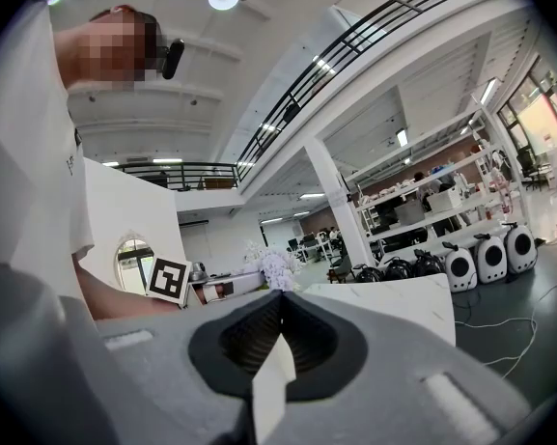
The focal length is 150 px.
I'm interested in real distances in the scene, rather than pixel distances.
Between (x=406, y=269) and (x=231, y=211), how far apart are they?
4.785 metres

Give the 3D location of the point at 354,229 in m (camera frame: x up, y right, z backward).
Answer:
(-0.090, 0.989, -1.764)

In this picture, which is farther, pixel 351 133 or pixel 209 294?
pixel 351 133

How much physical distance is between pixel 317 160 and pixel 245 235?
149.18 inches

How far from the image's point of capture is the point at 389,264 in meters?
1.397

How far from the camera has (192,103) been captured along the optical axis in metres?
3.344

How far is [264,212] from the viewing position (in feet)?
18.477

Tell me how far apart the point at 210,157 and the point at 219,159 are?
1.833 ft

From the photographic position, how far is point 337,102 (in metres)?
1.566

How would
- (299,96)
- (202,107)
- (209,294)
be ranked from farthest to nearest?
(202,107), (299,96), (209,294)

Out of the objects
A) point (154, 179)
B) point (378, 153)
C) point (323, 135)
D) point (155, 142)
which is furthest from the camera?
point (155, 142)

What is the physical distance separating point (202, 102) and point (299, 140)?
4.337 metres

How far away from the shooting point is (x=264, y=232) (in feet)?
18.167

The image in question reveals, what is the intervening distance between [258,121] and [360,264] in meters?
6.760

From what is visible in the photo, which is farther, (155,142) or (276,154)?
(155,142)

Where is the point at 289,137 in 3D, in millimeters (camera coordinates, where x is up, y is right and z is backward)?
(1438, 177, -2255)

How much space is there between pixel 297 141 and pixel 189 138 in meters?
5.403

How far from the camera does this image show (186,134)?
15.740 ft

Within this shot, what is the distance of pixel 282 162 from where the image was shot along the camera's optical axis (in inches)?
100.51

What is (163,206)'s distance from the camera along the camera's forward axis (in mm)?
1448

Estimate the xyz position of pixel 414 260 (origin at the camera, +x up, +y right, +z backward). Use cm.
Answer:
(-41.9, 148.1, -122.2)

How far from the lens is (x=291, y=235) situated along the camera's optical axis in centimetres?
608.9

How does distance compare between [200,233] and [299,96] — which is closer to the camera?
[299,96]
